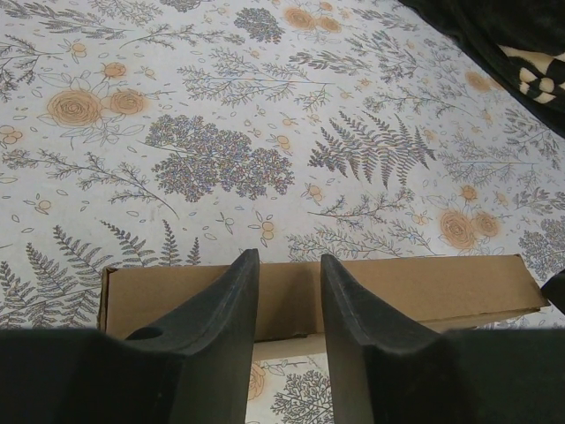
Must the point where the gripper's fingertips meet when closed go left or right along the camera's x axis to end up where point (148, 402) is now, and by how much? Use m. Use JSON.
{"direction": "left", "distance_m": 0.022}

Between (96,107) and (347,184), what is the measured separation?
230 millimetres

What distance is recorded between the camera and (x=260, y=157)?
0.348 metres

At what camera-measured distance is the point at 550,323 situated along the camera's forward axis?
1.147 feet

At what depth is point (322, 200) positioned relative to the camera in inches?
13.56

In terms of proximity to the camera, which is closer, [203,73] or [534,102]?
[203,73]

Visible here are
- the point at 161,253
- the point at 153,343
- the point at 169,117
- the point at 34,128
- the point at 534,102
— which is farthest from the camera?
the point at 534,102

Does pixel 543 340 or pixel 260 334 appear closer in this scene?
pixel 543 340

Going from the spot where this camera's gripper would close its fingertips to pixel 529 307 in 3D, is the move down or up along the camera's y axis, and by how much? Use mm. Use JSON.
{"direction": "down", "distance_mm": 25}

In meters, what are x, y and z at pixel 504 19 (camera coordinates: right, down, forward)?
(0.309, -0.267, 0.514)

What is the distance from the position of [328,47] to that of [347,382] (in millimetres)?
442

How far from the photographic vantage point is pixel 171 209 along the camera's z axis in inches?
11.76

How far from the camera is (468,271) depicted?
0.180m

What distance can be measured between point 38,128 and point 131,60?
109 millimetres

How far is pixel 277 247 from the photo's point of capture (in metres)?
0.308

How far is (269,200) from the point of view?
32.9cm

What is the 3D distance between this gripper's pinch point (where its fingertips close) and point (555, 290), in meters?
0.128

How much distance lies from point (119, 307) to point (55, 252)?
157 mm

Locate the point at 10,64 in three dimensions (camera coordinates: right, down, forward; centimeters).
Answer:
(-22.6, -12.3, 32.2)

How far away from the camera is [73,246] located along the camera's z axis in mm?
265

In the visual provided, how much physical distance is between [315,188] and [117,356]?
1.028 ft

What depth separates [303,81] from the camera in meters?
0.415

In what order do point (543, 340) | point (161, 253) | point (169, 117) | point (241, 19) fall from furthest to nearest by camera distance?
1. point (241, 19)
2. point (169, 117)
3. point (161, 253)
4. point (543, 340)

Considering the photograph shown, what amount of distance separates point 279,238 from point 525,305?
0.183 meters

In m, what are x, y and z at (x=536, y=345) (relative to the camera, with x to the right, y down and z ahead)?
(0.022, 0.012, 0.032)

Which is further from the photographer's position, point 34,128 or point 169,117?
point 169,117

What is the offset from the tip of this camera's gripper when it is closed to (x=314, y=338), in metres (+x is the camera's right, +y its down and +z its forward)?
(0.010, 0.031, 0.004)
